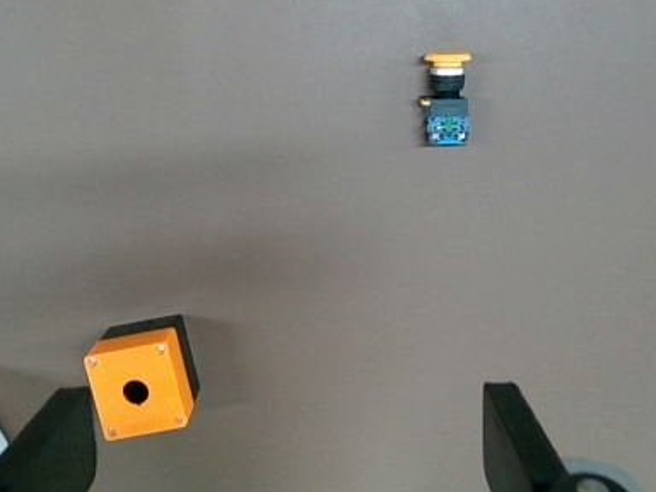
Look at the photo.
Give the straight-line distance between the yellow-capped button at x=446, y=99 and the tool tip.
41.4 cm
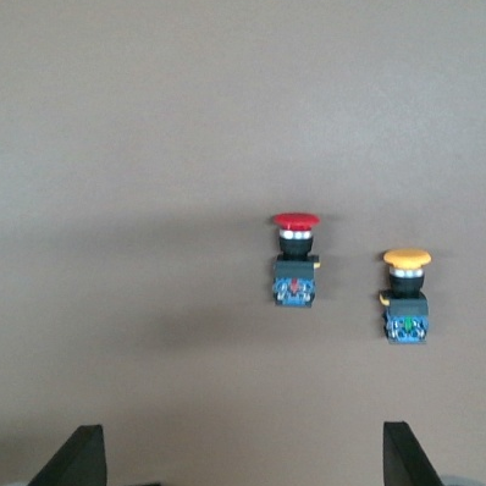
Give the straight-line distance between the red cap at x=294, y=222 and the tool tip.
24.3 cm
